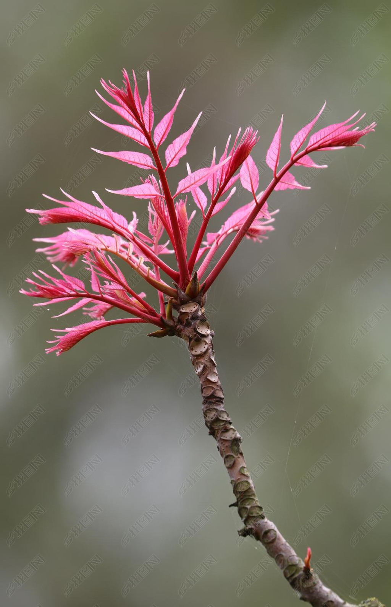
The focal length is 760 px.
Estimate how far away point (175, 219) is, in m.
0.38
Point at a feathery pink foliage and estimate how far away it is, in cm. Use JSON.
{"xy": [166, 215], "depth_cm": 39.7}
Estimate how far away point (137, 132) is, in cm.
37.3
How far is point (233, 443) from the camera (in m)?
0.36
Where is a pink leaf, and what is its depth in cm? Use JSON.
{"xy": [83, 214], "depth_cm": 37.8}
